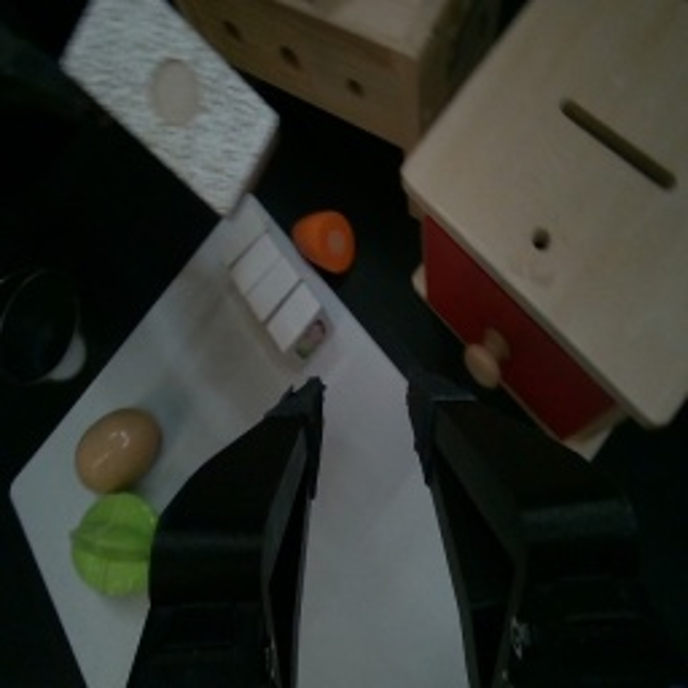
> Where in the image do you see any board, and how far from the camera (in inches)?
205,404, 13.2 inches
> Looking at this photo, what's the depth of the point at 686,165?
6.5 inches
